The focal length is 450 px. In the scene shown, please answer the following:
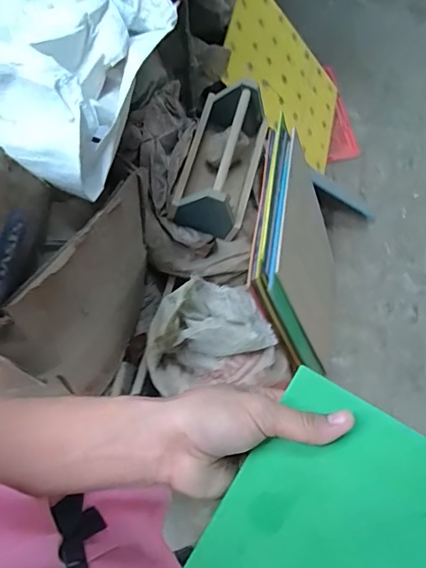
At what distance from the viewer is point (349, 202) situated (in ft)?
5.491

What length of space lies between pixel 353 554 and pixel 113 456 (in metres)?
0.151

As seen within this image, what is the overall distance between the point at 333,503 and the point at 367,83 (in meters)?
1.971

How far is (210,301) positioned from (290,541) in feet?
2.502

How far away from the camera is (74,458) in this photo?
11.05 inches

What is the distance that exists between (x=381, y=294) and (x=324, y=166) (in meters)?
0.532

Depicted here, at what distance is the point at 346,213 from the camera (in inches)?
65.44

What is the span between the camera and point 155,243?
1002 mm

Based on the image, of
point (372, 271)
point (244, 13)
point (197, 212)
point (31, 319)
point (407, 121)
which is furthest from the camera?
point (407, 121)

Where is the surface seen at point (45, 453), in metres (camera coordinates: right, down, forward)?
(-0.106, 0.107, 0.284)

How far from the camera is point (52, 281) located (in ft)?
2.312

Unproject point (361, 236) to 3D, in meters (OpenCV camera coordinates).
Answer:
(0.537, -0.172, 1.624)

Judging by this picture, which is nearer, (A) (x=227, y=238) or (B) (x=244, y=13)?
(A) (x=227, y=238)

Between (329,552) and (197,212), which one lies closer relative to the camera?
(329,552)

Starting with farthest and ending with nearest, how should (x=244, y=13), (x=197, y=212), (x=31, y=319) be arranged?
1. (x=244, y=13)
2. (x=197, y=212)
3. (x=31, y=319)

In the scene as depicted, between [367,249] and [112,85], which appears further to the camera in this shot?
[367,249]

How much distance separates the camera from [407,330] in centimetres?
147.0

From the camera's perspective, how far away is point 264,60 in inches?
58.83

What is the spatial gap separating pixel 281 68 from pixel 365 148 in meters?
0.486

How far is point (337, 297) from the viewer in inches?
59.41

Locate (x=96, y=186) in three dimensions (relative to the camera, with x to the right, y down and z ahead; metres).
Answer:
(-0.186, -0.156, 0.720)

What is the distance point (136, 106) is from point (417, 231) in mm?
1121

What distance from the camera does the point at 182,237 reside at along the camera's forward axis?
0.980 metres
